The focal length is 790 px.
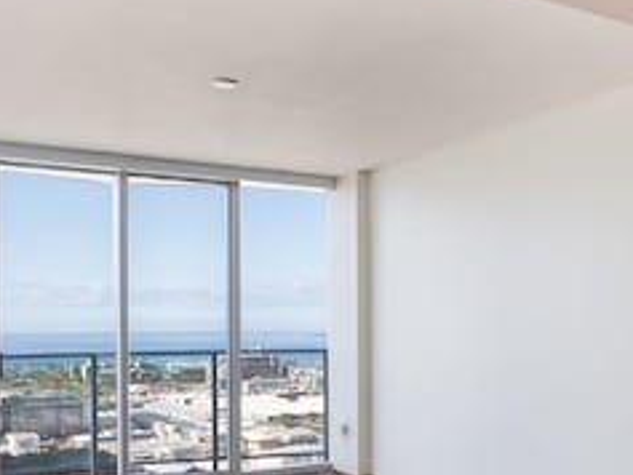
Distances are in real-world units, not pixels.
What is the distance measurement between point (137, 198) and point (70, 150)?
564mm

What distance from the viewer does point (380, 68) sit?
12.3 feet

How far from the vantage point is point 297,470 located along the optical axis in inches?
242

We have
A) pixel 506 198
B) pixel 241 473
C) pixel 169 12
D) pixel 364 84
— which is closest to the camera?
pixel 169 12

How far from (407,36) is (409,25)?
0.40 feet

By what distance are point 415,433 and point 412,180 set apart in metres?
1.85

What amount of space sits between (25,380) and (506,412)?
3.29 metres

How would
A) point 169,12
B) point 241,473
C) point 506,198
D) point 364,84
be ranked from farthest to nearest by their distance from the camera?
1. point 241,473
2. point 506,198
3. point 364,84
4. point 169,12

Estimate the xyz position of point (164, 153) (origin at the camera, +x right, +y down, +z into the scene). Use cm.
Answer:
(-104, -56, 573)

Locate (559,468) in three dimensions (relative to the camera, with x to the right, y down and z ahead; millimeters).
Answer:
(1382, 1309, 4231)

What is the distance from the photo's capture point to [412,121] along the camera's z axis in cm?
473

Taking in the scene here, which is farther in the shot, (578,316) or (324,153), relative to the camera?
(324,153)

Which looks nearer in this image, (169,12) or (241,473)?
(169,12)

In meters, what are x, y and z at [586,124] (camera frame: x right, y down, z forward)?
(1.48, -0.60, 4.26)

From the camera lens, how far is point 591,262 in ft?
13.6

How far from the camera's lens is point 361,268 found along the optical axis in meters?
6.19

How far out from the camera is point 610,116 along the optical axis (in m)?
4.11

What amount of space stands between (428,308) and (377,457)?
1360 millimetres

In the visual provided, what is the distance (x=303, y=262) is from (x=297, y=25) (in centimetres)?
349

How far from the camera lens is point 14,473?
542cm

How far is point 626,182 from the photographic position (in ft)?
13.0

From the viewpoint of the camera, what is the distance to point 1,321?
5.46 metres

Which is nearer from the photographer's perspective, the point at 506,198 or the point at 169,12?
the point at 169,12
